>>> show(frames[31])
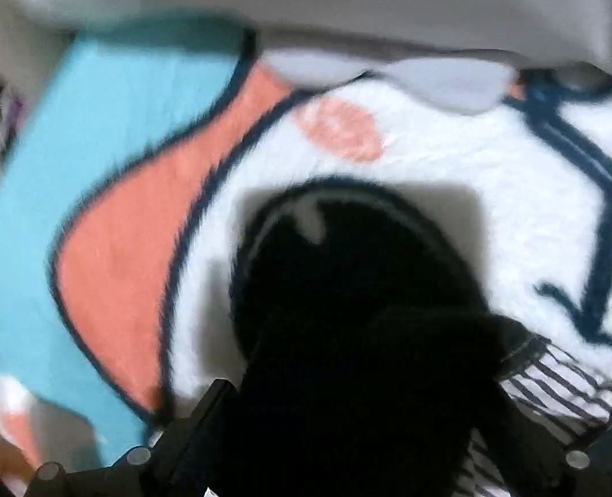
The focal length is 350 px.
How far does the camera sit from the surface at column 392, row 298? ~4.4 inches
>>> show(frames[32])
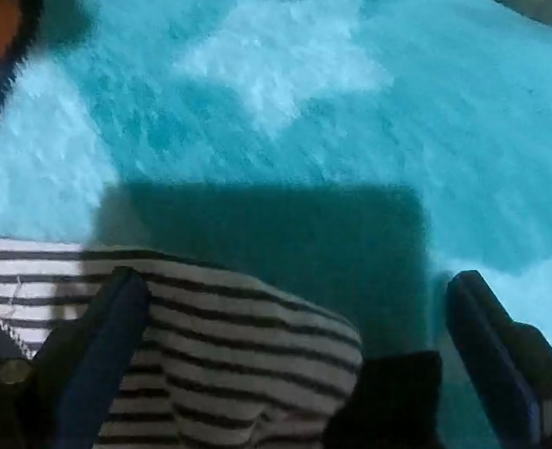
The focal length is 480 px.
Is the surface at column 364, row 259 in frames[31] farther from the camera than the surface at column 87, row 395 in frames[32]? Yes
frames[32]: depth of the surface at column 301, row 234 ~5.1 inches
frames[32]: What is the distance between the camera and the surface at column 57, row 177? ~4.9 inches
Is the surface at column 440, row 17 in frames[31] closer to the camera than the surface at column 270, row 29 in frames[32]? Yes
